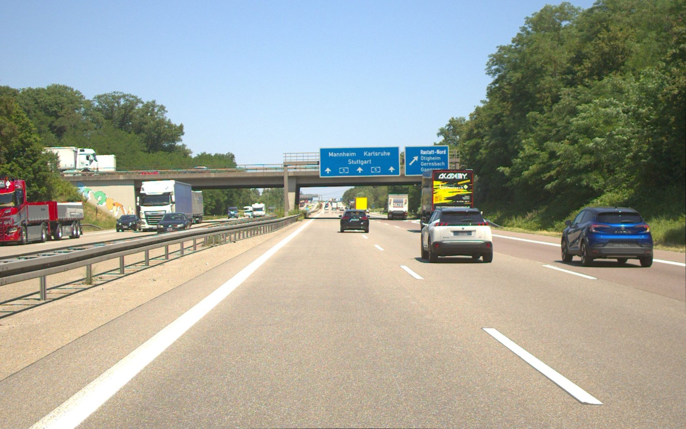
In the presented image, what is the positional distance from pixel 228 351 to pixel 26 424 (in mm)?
4436

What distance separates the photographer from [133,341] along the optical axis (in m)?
14.2

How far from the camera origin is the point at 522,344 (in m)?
14.1

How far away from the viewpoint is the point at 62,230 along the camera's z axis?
7230cm

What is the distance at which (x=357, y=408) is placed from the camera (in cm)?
948

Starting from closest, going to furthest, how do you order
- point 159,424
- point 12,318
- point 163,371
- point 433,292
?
point 159,424 → point 163,371 → point 12,318 → point 433,292

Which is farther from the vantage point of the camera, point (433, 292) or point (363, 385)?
point (433, 292)

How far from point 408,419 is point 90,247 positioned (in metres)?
17.7

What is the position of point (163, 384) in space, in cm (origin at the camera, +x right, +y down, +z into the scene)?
(-157, 152, 1080)

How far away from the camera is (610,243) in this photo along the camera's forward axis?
30.6m

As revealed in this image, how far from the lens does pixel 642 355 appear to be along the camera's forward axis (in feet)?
43.0

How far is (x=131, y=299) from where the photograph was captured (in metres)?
20.9

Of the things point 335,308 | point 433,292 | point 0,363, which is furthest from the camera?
point 433,292

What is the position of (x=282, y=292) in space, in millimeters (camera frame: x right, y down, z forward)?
(-1060, 1483, 22108)

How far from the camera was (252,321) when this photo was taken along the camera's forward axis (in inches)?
658

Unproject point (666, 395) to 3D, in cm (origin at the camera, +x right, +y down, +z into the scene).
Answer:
(275, 155, 1035)

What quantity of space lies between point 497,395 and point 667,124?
60759 millimetres

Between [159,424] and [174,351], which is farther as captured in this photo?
[174,351]

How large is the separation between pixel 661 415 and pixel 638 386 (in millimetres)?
1507

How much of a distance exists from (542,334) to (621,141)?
178 feet

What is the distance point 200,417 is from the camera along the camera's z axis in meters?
9.08

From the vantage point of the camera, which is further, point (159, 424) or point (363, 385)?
point (363, 385)

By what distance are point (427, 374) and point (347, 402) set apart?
5.91ft
